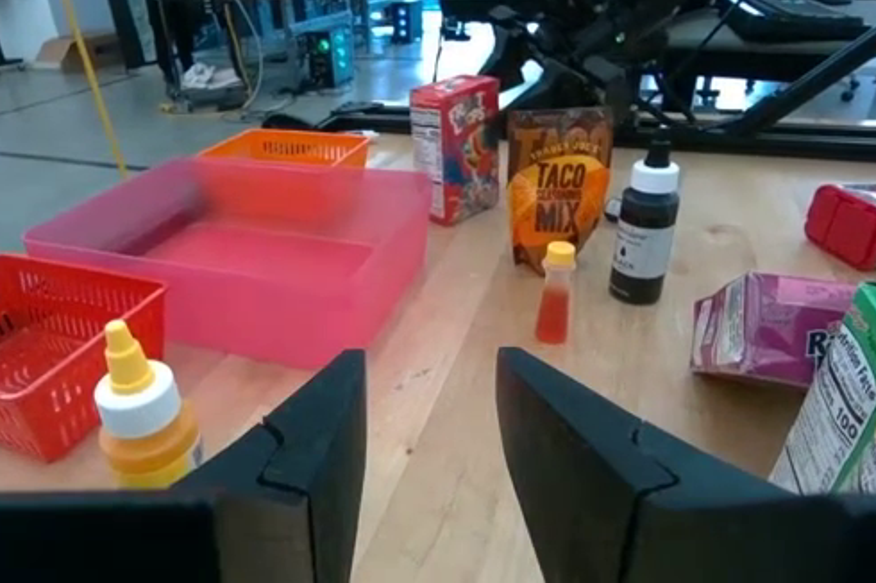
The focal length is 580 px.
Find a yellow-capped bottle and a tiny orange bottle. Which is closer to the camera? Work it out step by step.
Yellow-capped bottle: pixel (140, 412), depth ≈ 19.6 cm
Tiny orange bottle: pixel (558, 294), depth ≈ 35.3 cm
Depths: 19.6 < 35.3
Answer: yellow-capped bottle
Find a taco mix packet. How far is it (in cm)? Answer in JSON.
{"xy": [558, 181], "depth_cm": 41.8}
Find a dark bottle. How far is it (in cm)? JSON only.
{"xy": [642, 228], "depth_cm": 37.3}
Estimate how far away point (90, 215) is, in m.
0.452
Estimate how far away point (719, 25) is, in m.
0.983
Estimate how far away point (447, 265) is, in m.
0.463
